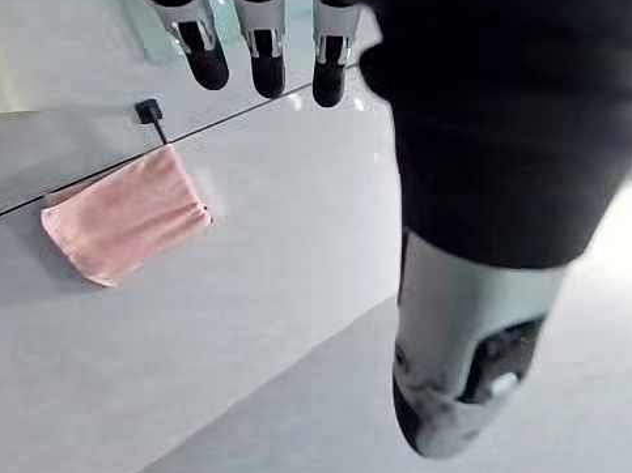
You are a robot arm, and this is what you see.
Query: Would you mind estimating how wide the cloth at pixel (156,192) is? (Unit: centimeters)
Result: Roughly 17.7cm
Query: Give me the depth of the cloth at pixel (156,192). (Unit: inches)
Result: Roughly 30.3in
